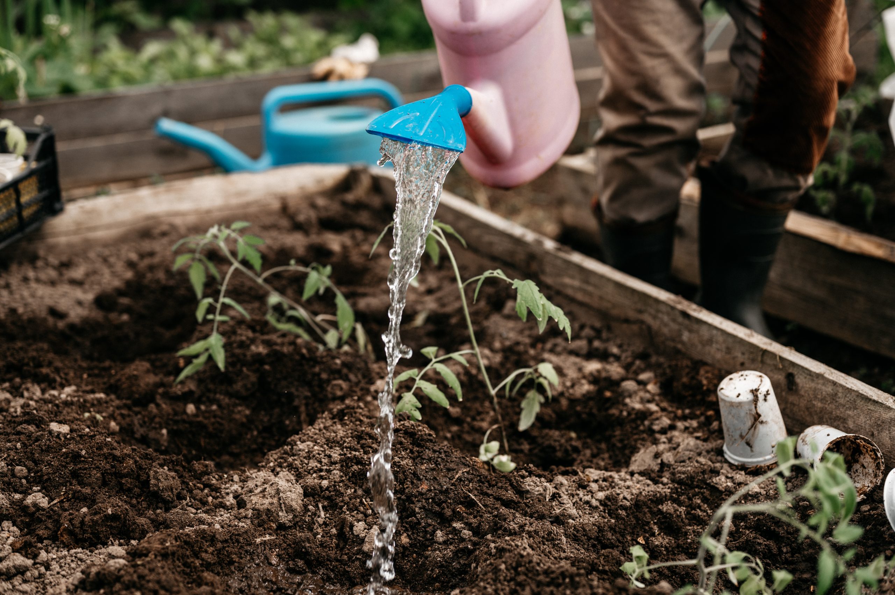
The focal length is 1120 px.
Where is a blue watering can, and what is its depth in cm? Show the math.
Position in the image: (299, 127)
Opposite edges: (159, 134), (401, 102)
Size in the image = √((401 − 159)² + (134 − 102)²) = 244 px
True size ≈ 47.9 cm
Distance from the camera = focal length × true size ÷ size in the image = 1120 × 47.9 ÷ 244 = 219.9 cm
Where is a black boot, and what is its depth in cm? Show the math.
Position in the image: (735, 252)
Opposite edges: (708, 170), (744, 326)
Size in the image = √((744 − 708)² + (326 − 170)²) = 160 px
True size ≈ 22.7 cm
Distance from the camera = focal length × true size ÷ size in the image = 1120 × 22.7 ÷ 160 = 158.9 cm
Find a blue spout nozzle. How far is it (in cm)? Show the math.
Position in the image: (429, 120)
Opposite edges: (367, 131), (468, 113)
Size in the image = √((468 − 367)² + (131 − 113)²) = 103 px
True size ≈ 10.7 cm
Distance from the camera = focal length × true size ÷ size in the image = 1120 × 10.7 ÷ 103 = 116.3 cm
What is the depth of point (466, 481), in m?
1.262
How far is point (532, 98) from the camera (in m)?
1.421
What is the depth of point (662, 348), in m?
1.509
